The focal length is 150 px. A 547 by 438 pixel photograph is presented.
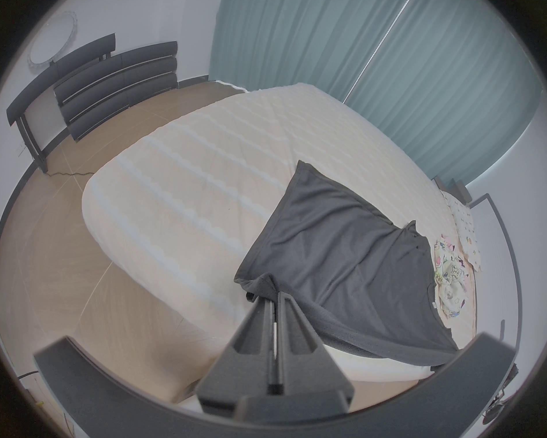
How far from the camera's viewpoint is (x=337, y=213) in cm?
30.7

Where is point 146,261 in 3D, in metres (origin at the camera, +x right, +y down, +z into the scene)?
(-0.182, 0.061, 0.171)

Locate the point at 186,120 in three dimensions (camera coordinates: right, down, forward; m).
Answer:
(-0.227, -0.255, 0.312)

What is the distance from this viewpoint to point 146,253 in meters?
0.17

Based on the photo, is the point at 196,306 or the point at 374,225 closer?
the point at 196,306

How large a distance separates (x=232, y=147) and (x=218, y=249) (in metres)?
0.23

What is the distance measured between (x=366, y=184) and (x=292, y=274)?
0.39m

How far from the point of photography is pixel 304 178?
12.37 inches

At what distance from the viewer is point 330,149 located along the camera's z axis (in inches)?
17.48

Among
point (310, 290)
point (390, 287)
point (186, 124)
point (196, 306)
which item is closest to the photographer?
point (196, 306)

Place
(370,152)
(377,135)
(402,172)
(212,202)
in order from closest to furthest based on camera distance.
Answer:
(212,202), (370,152), (402,172), (377,135)

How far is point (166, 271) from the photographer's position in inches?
6.88

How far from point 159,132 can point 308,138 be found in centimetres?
42.0

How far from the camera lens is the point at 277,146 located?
1.207ft

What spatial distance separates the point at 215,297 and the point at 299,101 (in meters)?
0.82

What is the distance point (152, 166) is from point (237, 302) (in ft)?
0.94

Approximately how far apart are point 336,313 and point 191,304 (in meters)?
0.22

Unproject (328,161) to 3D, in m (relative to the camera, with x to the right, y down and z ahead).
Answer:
(0.160, -0.167, 0.404)

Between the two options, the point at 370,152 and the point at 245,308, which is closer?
the point at 245,308

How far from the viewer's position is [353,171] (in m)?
0.42

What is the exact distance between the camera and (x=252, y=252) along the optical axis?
22.0 centimetres

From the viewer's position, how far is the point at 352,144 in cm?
53.6

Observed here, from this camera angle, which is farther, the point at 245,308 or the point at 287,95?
the point at 287,95
